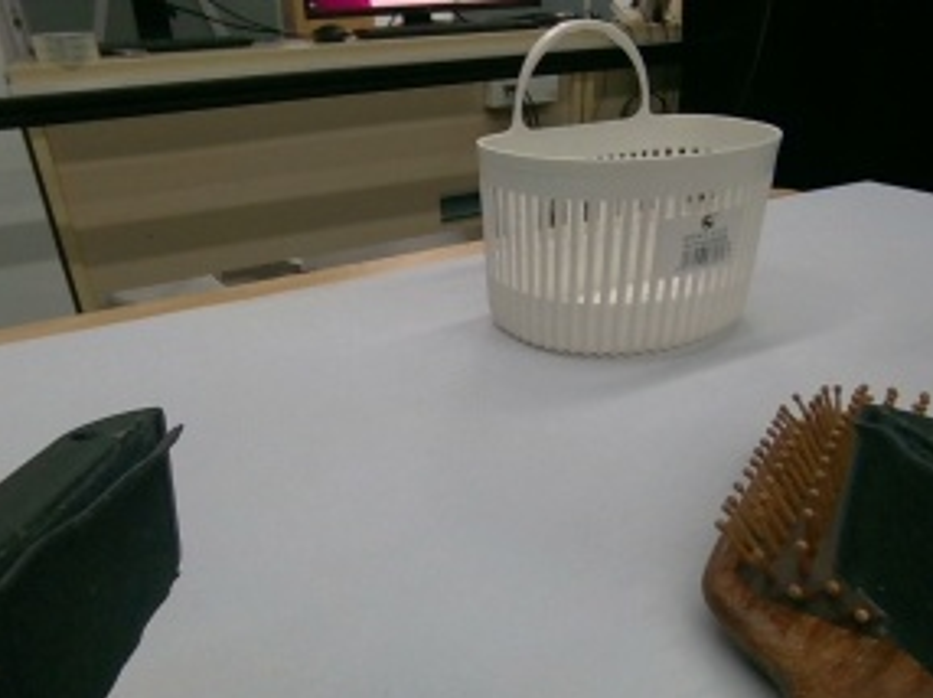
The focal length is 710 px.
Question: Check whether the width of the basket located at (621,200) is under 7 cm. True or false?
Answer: False

